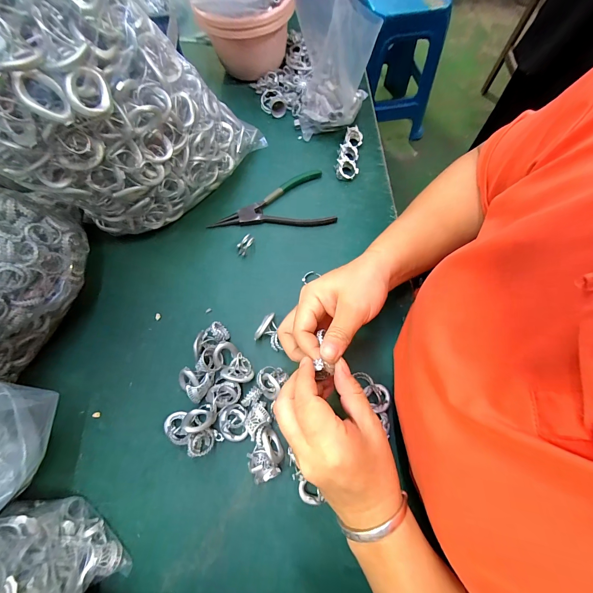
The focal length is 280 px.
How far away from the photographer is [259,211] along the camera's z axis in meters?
0.389

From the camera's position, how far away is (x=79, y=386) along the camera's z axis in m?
0.315

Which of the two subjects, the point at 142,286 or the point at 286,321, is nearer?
the point at 286,321

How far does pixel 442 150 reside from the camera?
52.72 inches

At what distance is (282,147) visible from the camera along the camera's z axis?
435 mm

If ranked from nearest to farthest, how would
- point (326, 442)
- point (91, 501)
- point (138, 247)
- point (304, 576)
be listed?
point (326, 442) < point (304, 576) < point (91, 501) < point (138, 247)

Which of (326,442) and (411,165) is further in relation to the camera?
(411,165)

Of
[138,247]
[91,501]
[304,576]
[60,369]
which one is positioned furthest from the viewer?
[138,247]

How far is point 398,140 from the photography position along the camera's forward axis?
127.7cm

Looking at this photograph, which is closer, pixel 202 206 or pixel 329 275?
pixel 329 275

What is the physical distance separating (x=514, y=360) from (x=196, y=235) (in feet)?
1.196

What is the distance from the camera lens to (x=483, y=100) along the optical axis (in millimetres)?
1367

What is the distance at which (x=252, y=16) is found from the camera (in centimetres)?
37.8

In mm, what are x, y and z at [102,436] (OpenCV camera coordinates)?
(-203, 147, 298)

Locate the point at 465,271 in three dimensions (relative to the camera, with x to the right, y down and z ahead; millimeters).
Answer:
(120, -18, 201)

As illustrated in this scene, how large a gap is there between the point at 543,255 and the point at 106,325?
1.343ft

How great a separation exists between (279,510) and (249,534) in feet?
0.107

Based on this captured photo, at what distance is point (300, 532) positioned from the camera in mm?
268

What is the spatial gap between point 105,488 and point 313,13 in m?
0.597

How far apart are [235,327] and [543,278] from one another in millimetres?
284

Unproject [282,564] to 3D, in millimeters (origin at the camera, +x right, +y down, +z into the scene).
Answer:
(-13, 242, 256)

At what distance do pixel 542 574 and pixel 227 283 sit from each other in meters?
0.342

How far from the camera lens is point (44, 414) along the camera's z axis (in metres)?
0.253
